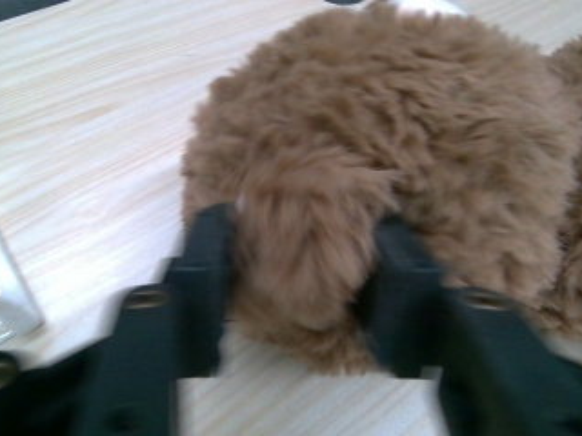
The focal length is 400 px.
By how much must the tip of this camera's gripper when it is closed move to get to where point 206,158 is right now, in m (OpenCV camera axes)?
(-0.027, -0.026, 0.011)

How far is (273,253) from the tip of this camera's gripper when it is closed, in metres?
0.021

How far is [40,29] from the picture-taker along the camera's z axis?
0.857 ft

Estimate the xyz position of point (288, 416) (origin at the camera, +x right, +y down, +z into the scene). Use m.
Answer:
(-0.001, 0.084, 0.165)

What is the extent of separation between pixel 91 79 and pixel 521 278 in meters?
0.256

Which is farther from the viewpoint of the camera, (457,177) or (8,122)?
(8,122)

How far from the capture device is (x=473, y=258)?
103 mm

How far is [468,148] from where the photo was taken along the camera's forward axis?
100 mm

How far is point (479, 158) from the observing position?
0.330 ft

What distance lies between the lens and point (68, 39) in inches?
10.21

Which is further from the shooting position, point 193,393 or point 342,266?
point 193,393

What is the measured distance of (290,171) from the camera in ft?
0.317

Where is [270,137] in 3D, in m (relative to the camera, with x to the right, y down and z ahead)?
(-0.006, -0.022, 0.105)

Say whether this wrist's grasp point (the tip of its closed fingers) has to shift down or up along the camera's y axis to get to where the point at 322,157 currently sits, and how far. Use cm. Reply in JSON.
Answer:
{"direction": "up", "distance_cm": 2.2}

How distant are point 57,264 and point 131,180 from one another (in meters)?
0.058

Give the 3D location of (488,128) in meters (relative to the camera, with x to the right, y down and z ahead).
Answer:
(0.048, -0.022, 0.101)

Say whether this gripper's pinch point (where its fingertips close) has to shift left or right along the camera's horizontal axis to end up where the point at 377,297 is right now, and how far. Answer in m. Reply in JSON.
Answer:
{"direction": "right", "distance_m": 0.018}

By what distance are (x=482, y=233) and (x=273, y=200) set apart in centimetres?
5.3

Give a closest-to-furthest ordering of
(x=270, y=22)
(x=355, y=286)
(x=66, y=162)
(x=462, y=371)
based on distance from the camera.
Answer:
(x=462, y=371)
(x=355, y=286)
(x=66, y=162)
(x=270, y=22)

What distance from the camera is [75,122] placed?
22.6cm

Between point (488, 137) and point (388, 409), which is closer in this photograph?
point (488, 137)

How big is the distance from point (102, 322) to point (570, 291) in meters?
0.200

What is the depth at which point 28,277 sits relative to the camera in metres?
0.179

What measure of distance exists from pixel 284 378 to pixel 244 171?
0.106 meters

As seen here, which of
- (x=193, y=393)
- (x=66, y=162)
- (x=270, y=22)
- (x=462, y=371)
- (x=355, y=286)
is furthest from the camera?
(x=270, y=22)

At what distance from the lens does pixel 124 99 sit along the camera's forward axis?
239 mm

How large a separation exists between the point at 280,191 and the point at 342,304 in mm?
30
